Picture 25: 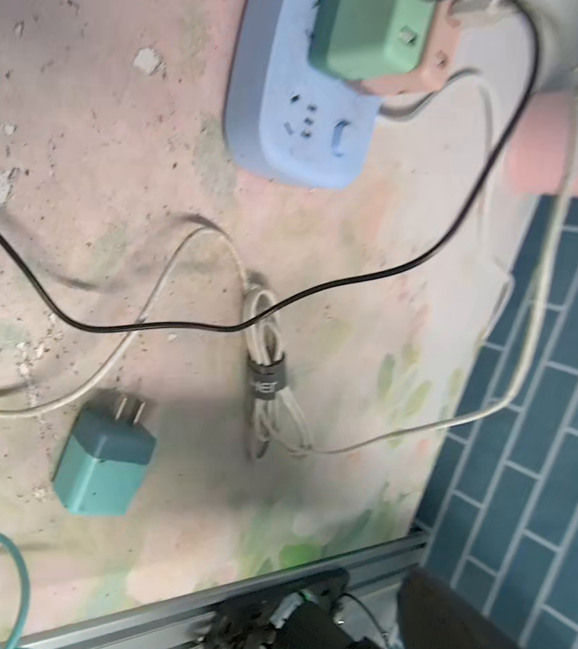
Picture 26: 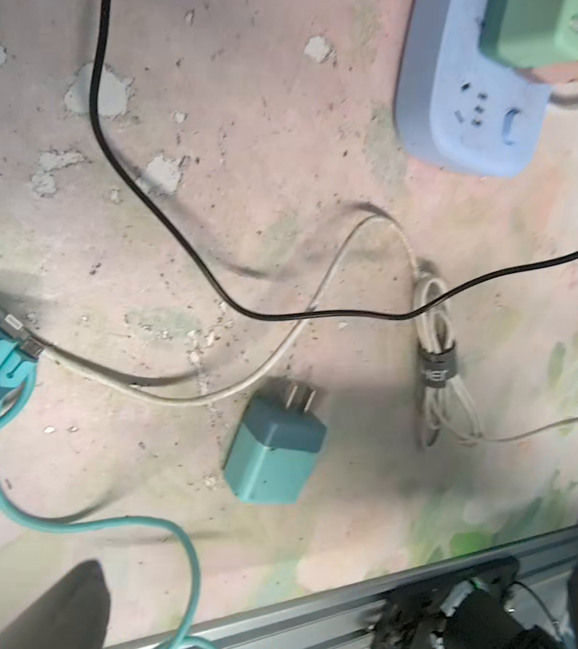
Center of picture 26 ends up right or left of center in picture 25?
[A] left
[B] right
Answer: [A] left
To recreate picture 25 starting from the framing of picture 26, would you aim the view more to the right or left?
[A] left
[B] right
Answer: [B] right
